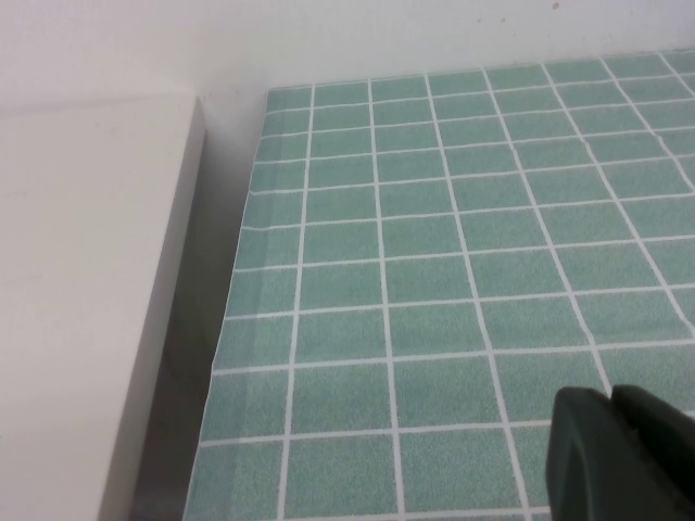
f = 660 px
Q: how far away is the mint-green tiled table at pixel (434, 217) from the camera in this shot
No need to be exact. Don't guess: give "none" if it isn't shown.
A: 0.41 m.
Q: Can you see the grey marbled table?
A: No.
